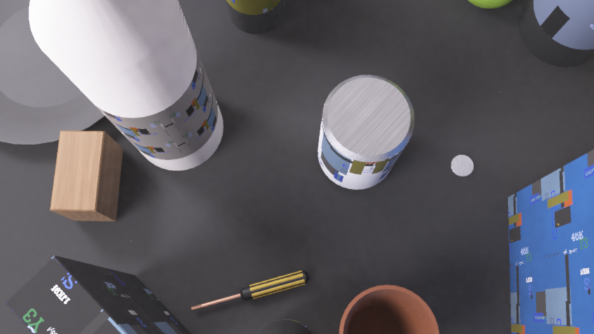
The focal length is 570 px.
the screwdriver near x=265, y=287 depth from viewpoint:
51.9 cm.
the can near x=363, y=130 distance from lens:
45.3 cm.
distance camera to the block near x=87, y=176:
49.8 cm.
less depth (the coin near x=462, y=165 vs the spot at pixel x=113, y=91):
The spot at pixel x=113, y=91.
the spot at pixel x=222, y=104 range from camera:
57.6 cm.
